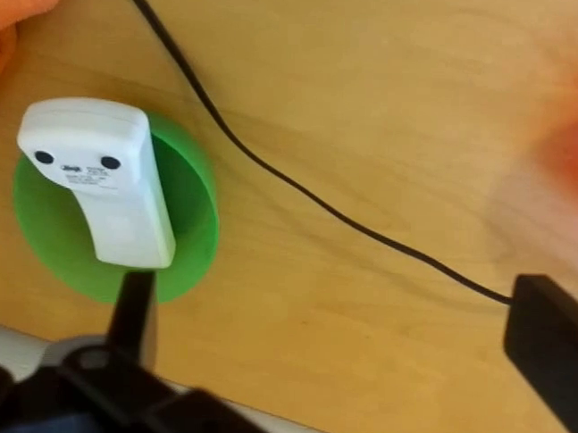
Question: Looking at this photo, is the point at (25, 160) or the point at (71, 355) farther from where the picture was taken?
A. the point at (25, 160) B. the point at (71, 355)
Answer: A. the point at (25, 160)

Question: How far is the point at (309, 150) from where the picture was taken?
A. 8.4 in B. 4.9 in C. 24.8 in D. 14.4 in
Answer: D. 14.4 in

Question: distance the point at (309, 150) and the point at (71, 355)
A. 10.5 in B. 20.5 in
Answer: A. 10.5 in

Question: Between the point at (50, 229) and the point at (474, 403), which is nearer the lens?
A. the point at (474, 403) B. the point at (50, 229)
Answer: B. the point at (50, 229)

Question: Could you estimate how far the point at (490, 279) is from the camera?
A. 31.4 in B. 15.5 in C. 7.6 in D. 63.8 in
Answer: B. 15.5 in

